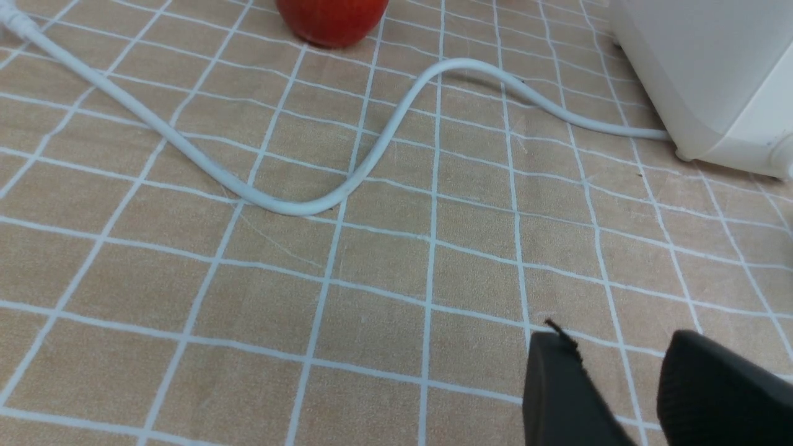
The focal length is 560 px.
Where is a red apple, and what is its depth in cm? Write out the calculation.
Location: (331, 22)
Edges: (286, 24), (376, 24)
Size in the image = 376 - 286 = 90 px
Real size ~ 5.9 cm
Distance from the camera = focal length * real size / size in the image = 560 * 5.9 / 90 = 36.7 cm
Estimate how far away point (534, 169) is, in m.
0.344
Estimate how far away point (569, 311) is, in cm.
27.0
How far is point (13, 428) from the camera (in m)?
0.167
